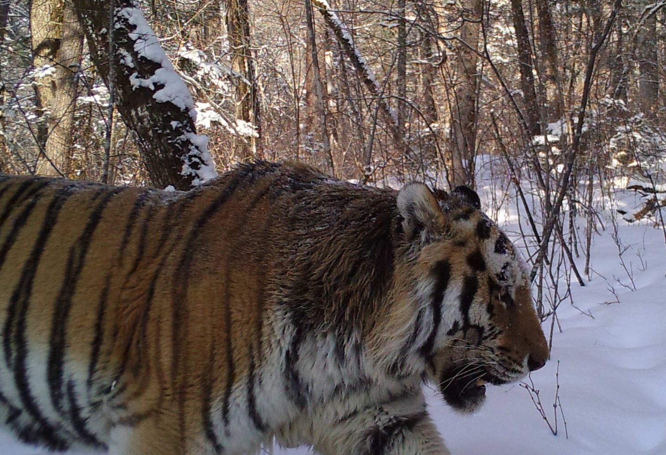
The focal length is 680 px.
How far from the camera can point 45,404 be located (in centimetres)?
271

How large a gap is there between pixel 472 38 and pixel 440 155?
3612 millimetres

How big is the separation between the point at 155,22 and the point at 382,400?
18.7 feet

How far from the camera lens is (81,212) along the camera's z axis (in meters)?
2.92

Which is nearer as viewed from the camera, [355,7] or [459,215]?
[459,215]

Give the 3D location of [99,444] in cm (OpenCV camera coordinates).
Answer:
(-86, 81, 268)

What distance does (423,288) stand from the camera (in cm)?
242

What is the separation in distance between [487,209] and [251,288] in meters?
7.27

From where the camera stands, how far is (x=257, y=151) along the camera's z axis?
24.9 feet

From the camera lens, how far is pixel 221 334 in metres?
2.41

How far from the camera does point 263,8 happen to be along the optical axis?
36.8 ft

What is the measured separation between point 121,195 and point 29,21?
40.5ft

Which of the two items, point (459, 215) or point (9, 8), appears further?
point (9, 8)

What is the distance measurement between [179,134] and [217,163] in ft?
14.1

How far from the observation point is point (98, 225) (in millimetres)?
2851

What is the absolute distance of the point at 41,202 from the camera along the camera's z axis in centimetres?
300

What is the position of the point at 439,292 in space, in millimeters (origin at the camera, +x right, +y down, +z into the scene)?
(381, 234, 2416)

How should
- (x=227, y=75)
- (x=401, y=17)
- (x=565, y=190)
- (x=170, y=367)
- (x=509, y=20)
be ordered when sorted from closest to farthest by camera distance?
(x=170, y=367), (x=565, y=190), (x=401, y=17), (x=227, y=75), (x=509, y=20)

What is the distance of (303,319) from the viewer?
2438mm

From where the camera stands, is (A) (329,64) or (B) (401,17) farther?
(A) (329,64)

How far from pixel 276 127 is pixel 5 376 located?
6598 millimetres

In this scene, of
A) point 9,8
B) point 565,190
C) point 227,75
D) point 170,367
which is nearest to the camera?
point 170,367

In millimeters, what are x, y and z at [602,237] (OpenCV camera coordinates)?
(3415, 125, 8313)
